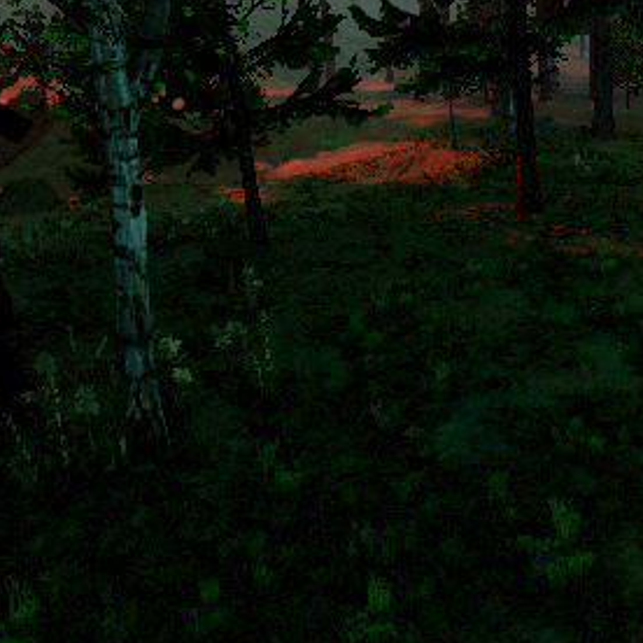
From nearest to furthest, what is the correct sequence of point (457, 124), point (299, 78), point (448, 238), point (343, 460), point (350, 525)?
point (350, 525)
point (343, 460)
point (448, 238)
point (457, 124)
point (299, 78)

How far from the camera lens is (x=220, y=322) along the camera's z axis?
11.5 m

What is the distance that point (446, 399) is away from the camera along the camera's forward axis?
28.3 ft

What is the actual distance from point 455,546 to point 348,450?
1965 mm

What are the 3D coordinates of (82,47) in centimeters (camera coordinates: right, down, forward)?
(-228, -265, 718)

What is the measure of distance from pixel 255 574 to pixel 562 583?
2.23m

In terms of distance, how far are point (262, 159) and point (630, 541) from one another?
38.6 meters

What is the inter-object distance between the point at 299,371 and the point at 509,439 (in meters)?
3.12

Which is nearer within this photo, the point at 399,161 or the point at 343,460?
the point at 343,460

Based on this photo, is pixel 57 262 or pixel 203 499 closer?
pixel 203 499

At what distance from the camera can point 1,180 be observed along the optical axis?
43807mm

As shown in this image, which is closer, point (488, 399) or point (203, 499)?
point (203, 499)

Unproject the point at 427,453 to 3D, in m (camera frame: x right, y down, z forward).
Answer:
(1.07, 1.27, 7.53)

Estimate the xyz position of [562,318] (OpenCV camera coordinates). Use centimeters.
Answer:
(357, -7, 1076)

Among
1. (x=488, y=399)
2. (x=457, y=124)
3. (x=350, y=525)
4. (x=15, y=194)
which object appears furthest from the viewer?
(x=457, y=124)

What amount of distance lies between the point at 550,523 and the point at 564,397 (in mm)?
2783

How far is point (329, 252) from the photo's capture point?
1487 cm

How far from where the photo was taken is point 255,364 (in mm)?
8726

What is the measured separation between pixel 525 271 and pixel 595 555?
7.63 meters

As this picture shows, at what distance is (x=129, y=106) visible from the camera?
7.17m

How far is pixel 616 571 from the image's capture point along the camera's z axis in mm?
5616

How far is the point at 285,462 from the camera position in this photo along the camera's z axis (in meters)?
7.51

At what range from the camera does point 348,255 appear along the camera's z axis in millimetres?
14595
